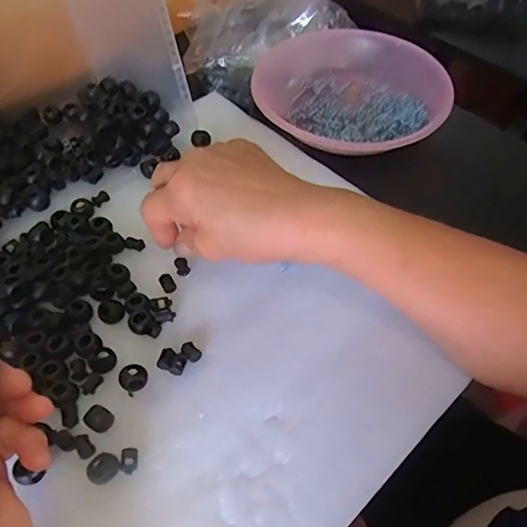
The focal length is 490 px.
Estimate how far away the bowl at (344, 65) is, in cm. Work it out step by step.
Edge pixels: (250, 91), (454, 91)
Physical size ≈ 19.7 cm
Size in the image = 454 - 250 = 204 px
Distance = focal length * physical size / size in the image = 490 * 19.7 / 204 = 47.3 cm
